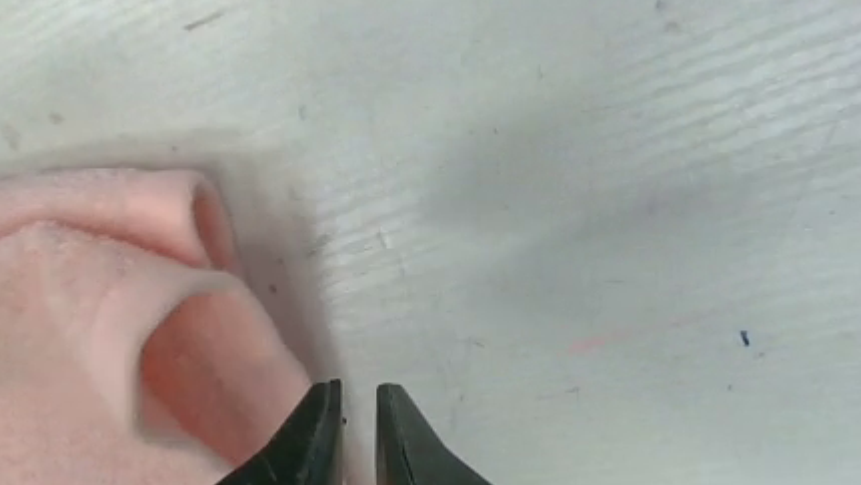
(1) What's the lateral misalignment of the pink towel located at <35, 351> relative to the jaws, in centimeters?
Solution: Estimate: 8.6 cm left.
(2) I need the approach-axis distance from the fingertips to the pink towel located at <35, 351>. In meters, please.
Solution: Something like 0.042 m.
